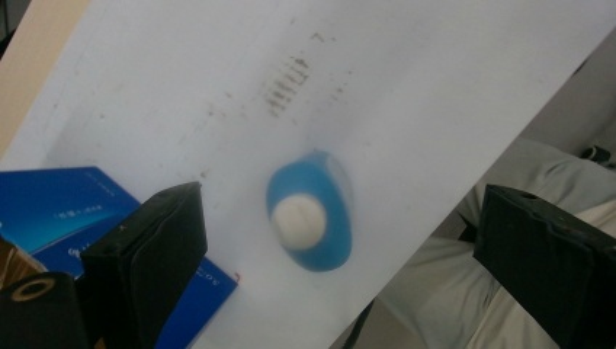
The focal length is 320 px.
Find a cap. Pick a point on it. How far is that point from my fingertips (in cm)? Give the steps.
Where the fingertips would meet: at (336, 192), depth ≈ 11.2 cm
Cap: at (298, 220), depth ≈ 17.9 cm
Forward = object depth - fingertip depth = 17.9 - 11.2 = 6.7 cm
Right of the fingertips ≈ -1.5 cm
Down from the fingertips ≈ 2.0 cm
Distance = √(forward² + right² + down²) = √(6.7² + (-1.5)² + 2.0²) = 7.2 cm
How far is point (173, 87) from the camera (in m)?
0.39
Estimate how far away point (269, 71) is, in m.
0.37
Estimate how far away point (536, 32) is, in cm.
32.3
